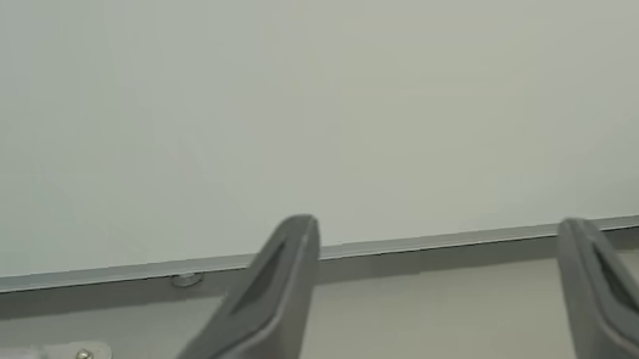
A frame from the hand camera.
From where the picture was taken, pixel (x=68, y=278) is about 68 cm away.
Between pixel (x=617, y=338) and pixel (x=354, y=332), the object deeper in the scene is pixel (x=354, y=332).
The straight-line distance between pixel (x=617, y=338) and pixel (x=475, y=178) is 62 cm.
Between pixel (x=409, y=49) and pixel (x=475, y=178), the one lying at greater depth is pixel (x=475, y=178).
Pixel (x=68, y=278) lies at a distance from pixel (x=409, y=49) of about 44 cm.
